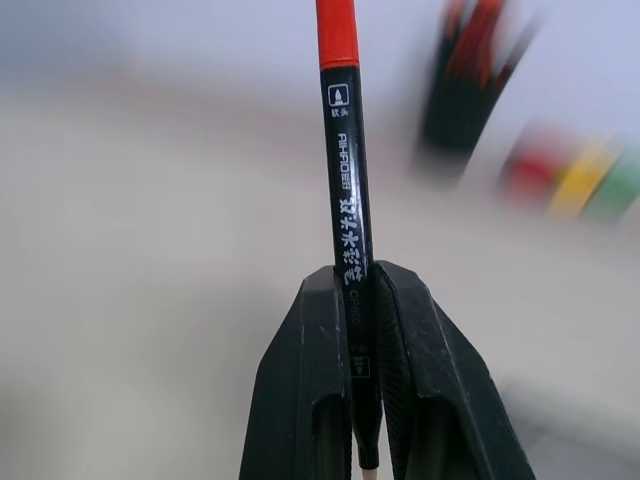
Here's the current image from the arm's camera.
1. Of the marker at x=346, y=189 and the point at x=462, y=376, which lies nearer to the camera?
the point at x=462, y=376
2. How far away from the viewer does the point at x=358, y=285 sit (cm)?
9.0 centimetres
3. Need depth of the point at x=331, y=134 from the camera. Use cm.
9.5 centimetres
